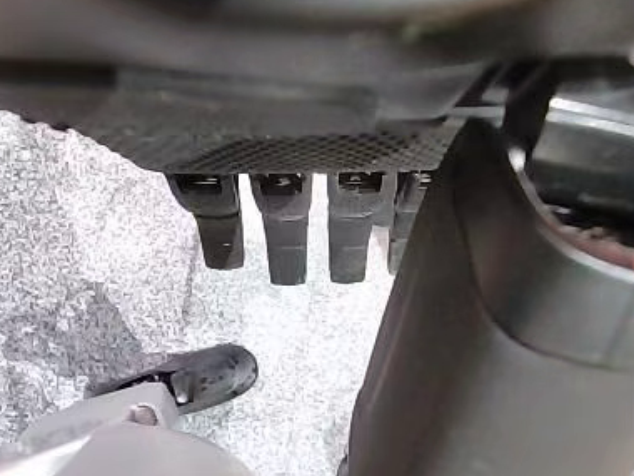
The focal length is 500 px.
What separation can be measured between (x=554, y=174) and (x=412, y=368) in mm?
26

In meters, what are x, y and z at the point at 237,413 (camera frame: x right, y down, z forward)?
(-0.092, 0.202, 0.556)

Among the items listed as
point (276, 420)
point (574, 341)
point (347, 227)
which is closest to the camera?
point (574, 341)

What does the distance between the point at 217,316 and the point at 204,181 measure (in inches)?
18.44

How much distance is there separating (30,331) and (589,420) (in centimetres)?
58.7

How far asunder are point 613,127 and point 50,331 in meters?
0.584

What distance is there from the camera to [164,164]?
97 mm

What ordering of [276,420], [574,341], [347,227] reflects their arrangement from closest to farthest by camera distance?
[574,341], [347,227], [276,420]

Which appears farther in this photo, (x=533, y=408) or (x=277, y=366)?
(x=277, y=366)

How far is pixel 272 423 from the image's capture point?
1.847 ft

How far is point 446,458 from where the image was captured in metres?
0.054

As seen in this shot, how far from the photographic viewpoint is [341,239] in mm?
172

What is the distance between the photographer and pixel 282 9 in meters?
0.047

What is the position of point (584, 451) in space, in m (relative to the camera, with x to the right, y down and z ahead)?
(0.029, 0.023, 0.051)

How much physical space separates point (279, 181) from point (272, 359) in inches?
18.50

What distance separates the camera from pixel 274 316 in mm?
592

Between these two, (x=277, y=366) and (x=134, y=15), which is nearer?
(x=134, y=15)

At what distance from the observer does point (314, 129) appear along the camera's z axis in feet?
0.219

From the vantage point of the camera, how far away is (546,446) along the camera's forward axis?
5.1cm

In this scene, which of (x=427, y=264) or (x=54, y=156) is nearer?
(x=427, y=264)

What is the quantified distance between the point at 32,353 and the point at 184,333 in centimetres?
15.6

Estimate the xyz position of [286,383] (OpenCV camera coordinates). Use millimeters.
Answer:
(-38, 172, 577)

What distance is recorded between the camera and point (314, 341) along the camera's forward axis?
0.596 metres
